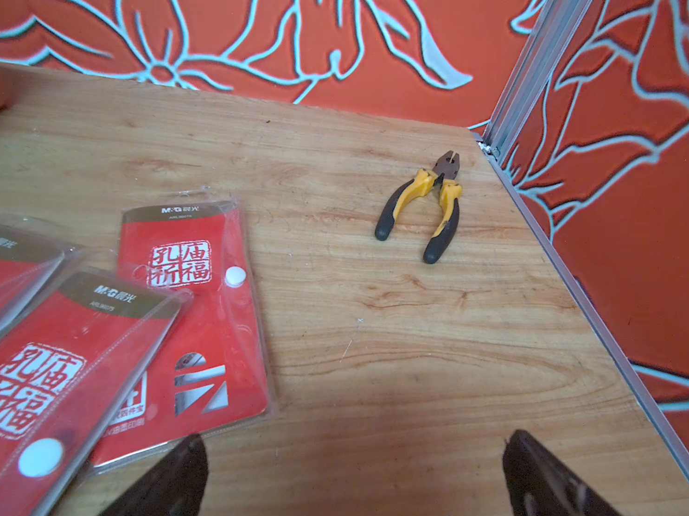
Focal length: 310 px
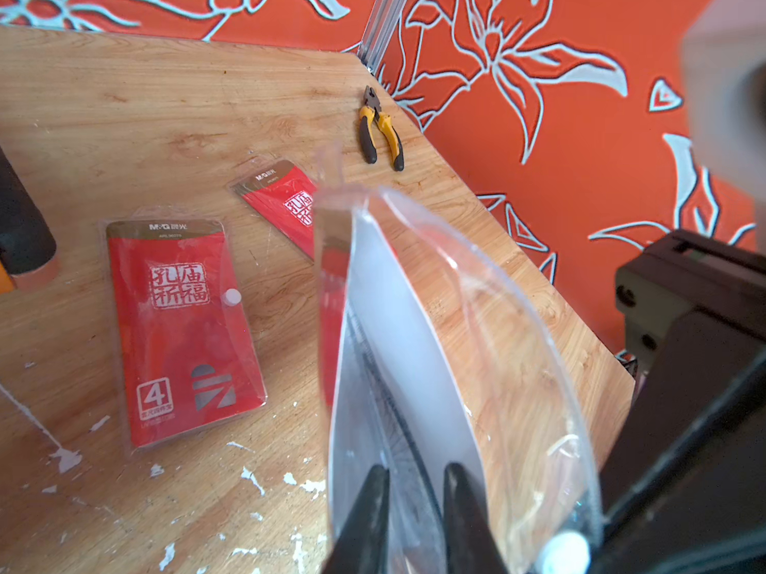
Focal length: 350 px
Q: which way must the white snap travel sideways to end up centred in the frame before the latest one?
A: Right
